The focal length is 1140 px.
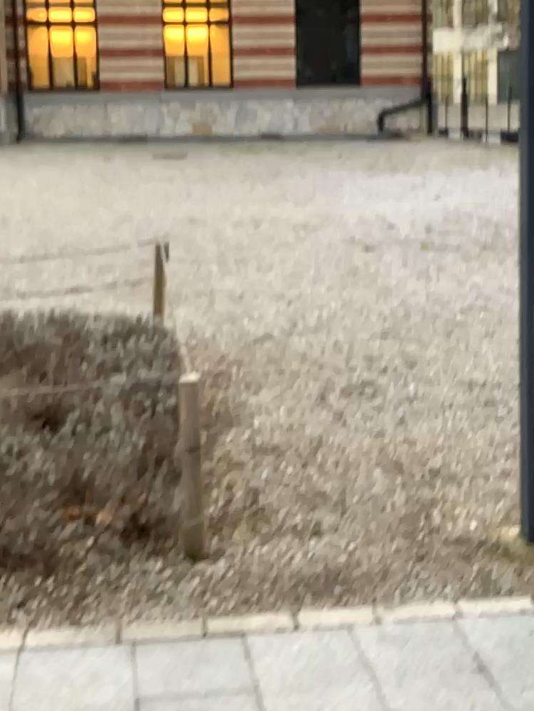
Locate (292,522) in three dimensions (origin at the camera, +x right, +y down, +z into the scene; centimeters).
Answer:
(9, 57, 402)

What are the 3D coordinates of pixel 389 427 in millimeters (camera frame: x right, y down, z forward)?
(516, 299, 4872)

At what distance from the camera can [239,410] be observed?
5026 millimetres

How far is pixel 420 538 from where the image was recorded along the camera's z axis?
3905 millimetres

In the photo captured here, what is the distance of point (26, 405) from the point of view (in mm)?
4764

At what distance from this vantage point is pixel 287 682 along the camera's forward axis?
3.02 metres

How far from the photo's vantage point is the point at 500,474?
445cm

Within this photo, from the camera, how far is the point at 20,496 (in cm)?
400

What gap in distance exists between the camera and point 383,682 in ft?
9.88

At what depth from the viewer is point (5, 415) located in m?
4.68

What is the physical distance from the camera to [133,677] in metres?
3.04
